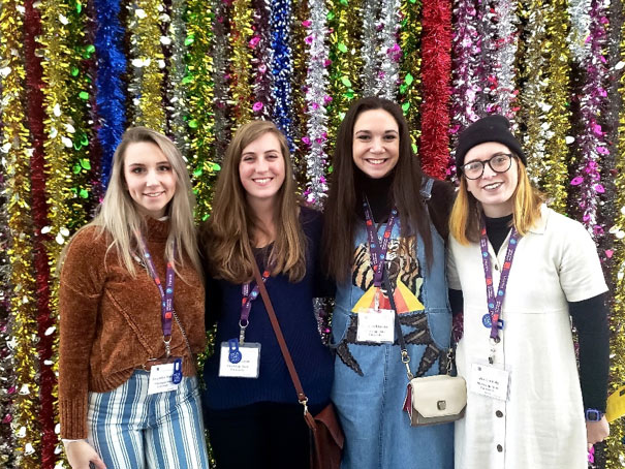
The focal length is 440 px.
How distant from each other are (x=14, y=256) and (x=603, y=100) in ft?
10.0

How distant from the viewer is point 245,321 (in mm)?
1666

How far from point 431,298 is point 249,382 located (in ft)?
2.47

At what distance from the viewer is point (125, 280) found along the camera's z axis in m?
1.56

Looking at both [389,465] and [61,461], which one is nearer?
[389,465]

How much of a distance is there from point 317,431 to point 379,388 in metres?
0.27

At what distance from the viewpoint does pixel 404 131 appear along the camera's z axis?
5.79 ft

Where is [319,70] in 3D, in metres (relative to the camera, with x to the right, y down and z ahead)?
(0.04, -0.85, 2.28)

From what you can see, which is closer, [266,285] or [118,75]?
[266,285]

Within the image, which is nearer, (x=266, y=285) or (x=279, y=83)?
(x=266, y=285)

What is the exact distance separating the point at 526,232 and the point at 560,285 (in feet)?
0.71

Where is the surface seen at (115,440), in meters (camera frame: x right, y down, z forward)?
(-0.67, 0.70, 1.54)

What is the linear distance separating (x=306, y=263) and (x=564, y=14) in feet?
6.27

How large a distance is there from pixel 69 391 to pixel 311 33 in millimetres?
1909

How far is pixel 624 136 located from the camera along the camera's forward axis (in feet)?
7.31

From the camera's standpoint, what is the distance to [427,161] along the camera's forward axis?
232 cm

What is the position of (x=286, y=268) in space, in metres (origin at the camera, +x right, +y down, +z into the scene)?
(-0.10, 0.13, 1.67)

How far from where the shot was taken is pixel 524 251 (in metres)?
1.49

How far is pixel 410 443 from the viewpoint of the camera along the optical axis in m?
1.59

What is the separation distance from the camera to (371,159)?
171cm

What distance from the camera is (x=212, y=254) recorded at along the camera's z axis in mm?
1757
